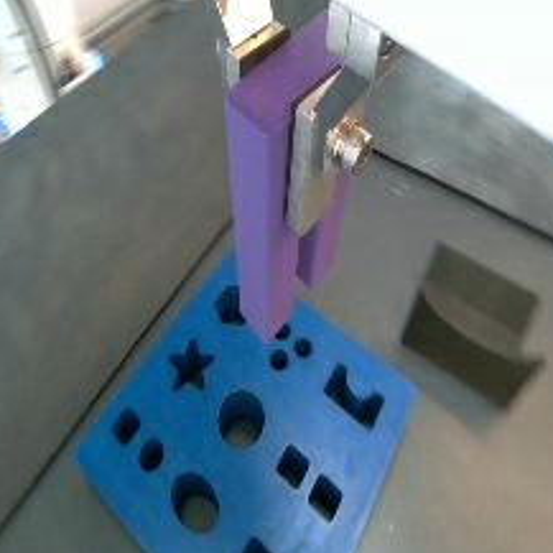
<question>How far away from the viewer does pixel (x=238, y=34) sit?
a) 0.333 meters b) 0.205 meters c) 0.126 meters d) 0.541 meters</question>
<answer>c) 0.126 meters</answer>
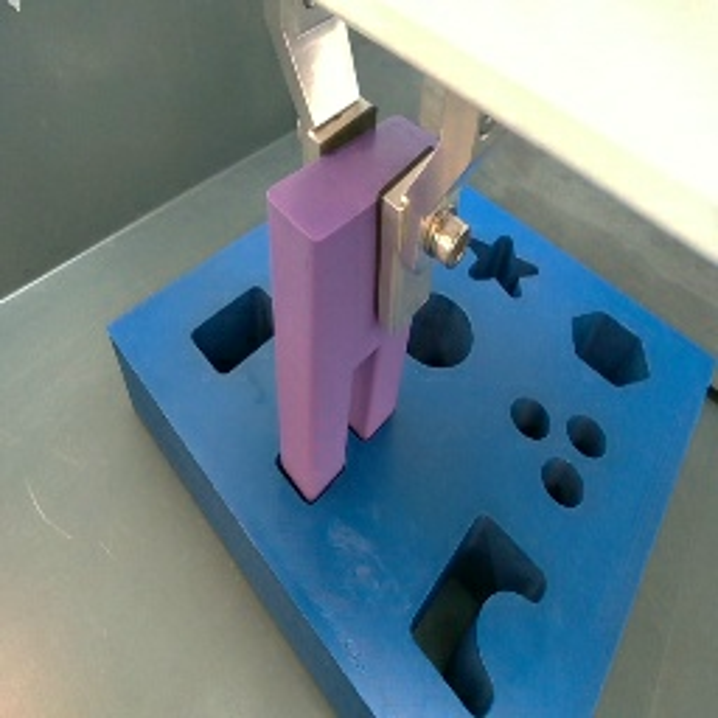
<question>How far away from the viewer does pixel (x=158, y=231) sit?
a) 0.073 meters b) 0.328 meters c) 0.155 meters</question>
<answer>b) 0.328 meters</answer>
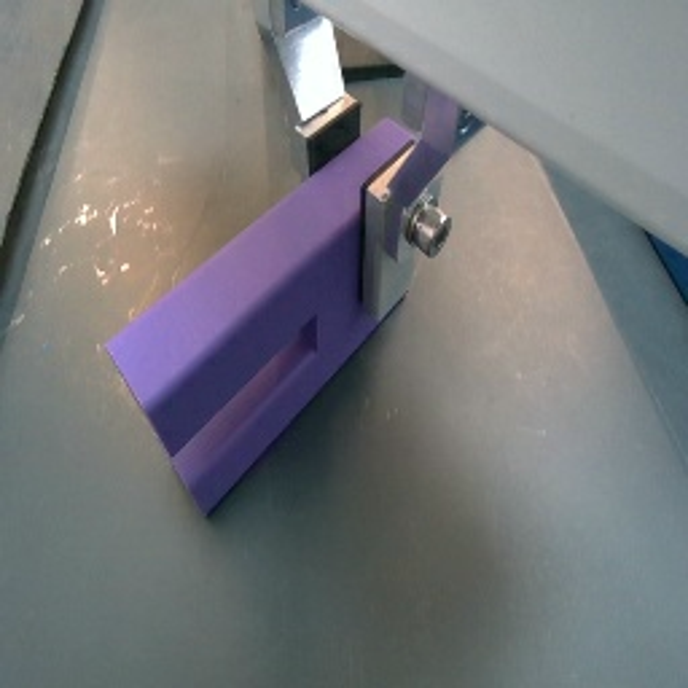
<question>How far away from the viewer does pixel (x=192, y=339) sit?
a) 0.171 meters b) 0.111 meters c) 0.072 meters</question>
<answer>b) 0.111 meters</answer>
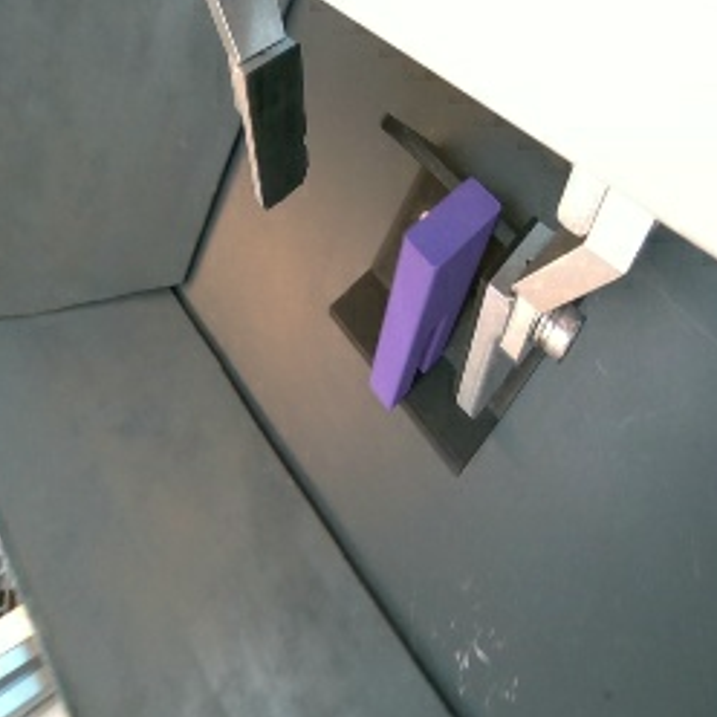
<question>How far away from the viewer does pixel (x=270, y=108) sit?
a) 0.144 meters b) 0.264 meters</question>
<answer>a) 0.144 meters</answer>
